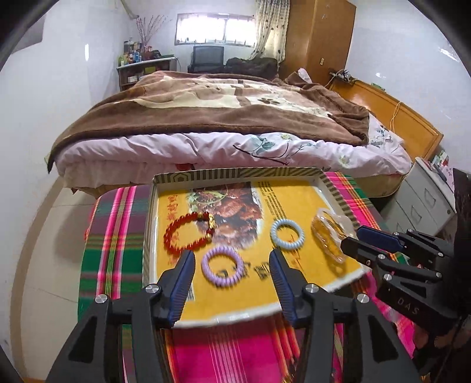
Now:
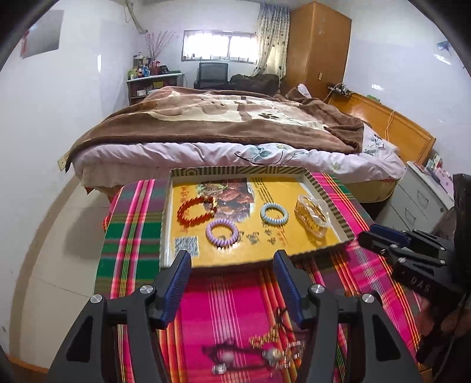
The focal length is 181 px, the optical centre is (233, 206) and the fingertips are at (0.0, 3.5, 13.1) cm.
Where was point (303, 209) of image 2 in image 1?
[321, 227]
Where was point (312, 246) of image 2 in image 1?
[332, 275]
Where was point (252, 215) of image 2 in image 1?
[260, 238]
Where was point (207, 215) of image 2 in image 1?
[202, 241]
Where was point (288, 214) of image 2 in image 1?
[303, 233]
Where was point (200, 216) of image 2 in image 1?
[193, 242]
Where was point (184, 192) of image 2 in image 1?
[172, 204]
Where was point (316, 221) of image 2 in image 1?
[337, 244]
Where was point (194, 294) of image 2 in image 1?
[192, 349]
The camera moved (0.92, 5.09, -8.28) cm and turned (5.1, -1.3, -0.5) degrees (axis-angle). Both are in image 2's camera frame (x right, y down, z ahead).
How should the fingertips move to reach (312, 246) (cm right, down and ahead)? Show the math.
Same point in image 1: (332, 275)
Lens distortion: too large to triangulate
Estimated depth ≈ 29.5 cm
Right of the camera ≈ 13.9 cm
Down from the camera ≈ 7.1 cm
From the fingertips = (right, down, depth) − fingertips = (13.9, 7.1, 29.5) − (0.0, 3.5, 13.1) = (13.9, 3.6, 16.4) cm
Between the fingers? no
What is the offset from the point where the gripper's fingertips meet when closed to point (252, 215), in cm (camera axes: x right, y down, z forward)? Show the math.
Same point in image 1: (260, 238)
Lens distortion: small
Corrected for the turn = (260, 238) rotated by (-5.1, 1.3, 0.5) degrees = (264, 255)
Disparity in y = 255 − 215 = 40 px
Pixels from centre = 255 − 206 = 49 px
Depth = (focal length × move down − pixels from centre × move ahead) / disparity = (181 × 5.09 − 49 × (-8.28)) / 40 = (921.29 − (-405.72)) / 40 = 1327.01 / 40 = 33.2 cm
Right of the camera = (x − centre x) × depth / focal length = (252 − 233) × 33.2 / 181 = 3.5 cm
Down from the camera = (y − centre y) × depth / focal length = (215 − 206) × 33.2 / 181 = 1.7 cm
From the fingertips = (right, down, depth) − fingertips = (3.5, 1.7, 33.2) − (0.0, 3.5, 13.1) = (3.5, -1.8, 20.1) cm
Between the fingers? no
